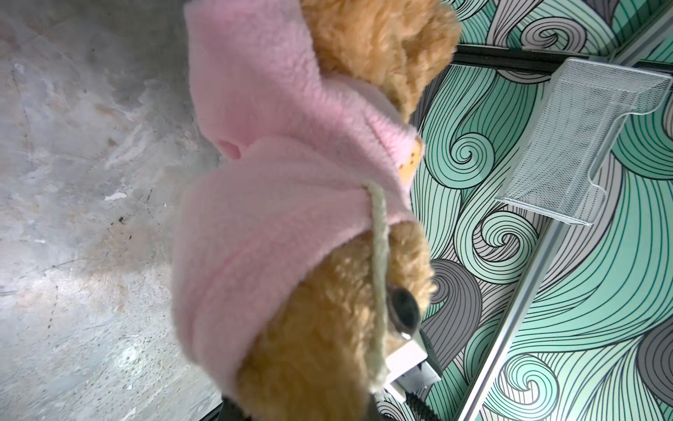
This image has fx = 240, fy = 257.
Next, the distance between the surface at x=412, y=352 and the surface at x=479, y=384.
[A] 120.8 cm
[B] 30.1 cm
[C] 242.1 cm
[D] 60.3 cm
D
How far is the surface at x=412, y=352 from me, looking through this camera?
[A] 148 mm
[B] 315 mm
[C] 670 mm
A
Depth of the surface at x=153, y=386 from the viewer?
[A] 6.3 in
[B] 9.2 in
B
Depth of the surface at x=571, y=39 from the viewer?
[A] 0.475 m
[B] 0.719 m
A
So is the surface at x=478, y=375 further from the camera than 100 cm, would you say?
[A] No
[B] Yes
A
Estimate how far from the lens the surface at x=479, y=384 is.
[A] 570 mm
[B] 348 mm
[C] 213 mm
A
